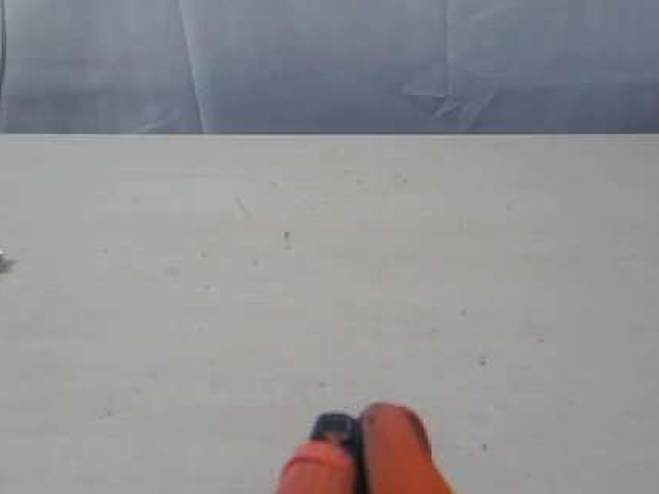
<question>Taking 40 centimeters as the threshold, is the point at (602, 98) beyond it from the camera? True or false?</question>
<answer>True.</answer>
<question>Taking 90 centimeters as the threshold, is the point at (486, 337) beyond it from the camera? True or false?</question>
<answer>False.</answer>
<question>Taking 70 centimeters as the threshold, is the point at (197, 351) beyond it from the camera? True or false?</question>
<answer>False.</answer>
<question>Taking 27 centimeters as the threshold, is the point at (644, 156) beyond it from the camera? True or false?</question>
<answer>True.</answer>
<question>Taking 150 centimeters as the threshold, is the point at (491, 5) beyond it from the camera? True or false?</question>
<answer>False.</answer>
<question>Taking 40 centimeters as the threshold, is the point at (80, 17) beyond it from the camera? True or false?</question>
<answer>True.</answer>
